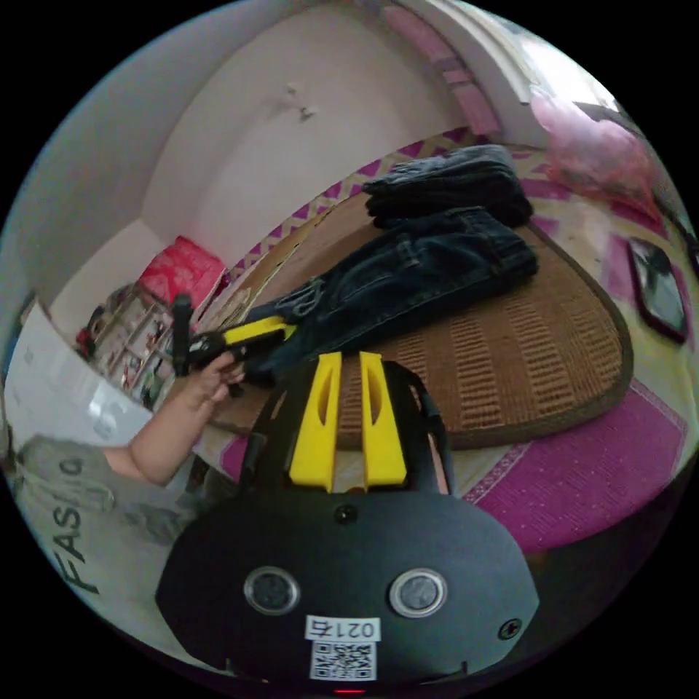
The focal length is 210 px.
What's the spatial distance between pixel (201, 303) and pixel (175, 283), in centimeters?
Approx. 46.8 cm
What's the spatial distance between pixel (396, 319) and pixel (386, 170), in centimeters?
Approx. 180.6 cm
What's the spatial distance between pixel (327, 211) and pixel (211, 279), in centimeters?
Approx. 187.6 cm
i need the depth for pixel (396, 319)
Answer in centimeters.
Approx. 24.9 cm
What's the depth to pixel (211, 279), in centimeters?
Approx. 232.0 cm
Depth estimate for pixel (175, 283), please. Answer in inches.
Approx. 78.5 in
